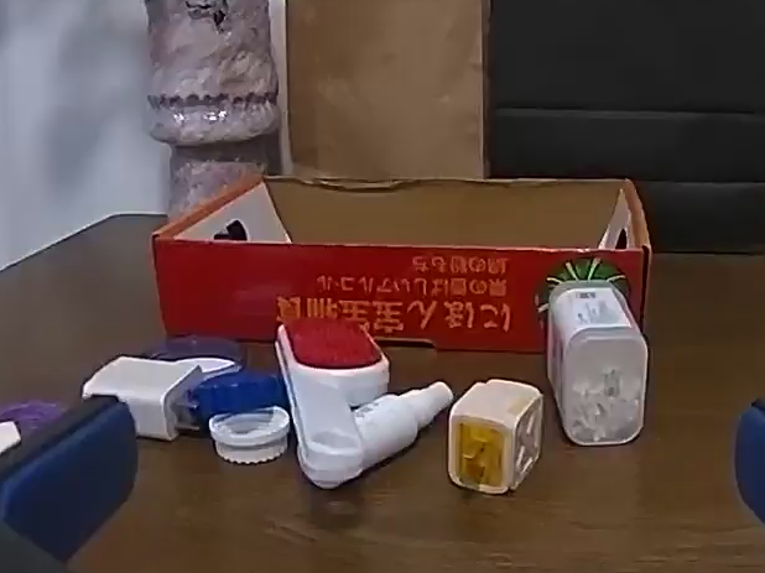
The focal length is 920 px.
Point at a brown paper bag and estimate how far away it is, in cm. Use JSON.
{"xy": [385, 38], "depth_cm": 86.8}
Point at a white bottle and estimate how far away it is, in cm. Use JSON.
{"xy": [598, 357], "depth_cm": 44.1}
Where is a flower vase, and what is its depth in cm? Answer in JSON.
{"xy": [213, 78], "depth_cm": 84.1}
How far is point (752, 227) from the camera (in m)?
0.786
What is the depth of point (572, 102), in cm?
80.0
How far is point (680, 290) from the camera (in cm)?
69.7
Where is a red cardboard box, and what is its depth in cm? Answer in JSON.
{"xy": [426, 262], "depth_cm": 57.0}
